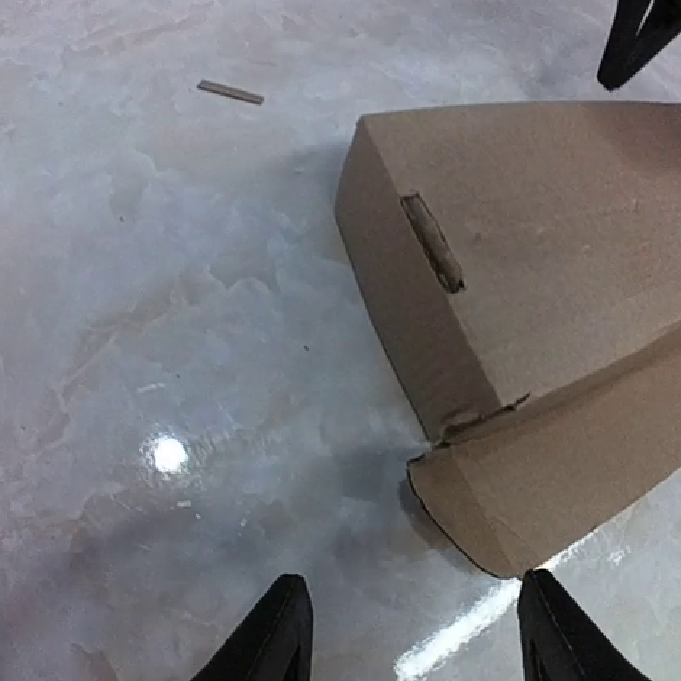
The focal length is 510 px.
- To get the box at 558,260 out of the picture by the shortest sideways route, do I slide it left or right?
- Right
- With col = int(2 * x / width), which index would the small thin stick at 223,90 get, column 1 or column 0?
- Column 0
